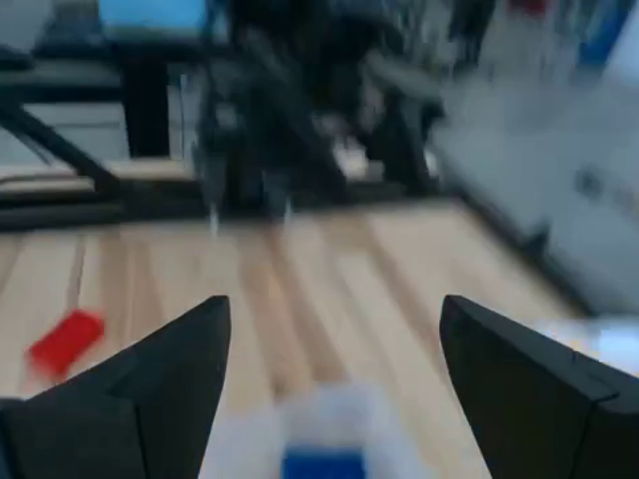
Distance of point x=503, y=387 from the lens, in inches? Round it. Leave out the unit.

3

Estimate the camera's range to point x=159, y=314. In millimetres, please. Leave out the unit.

448

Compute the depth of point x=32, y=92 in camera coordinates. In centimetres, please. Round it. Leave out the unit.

76

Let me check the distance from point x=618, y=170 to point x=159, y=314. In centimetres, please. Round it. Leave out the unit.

368

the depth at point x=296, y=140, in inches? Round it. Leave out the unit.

11

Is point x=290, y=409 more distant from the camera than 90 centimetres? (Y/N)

N

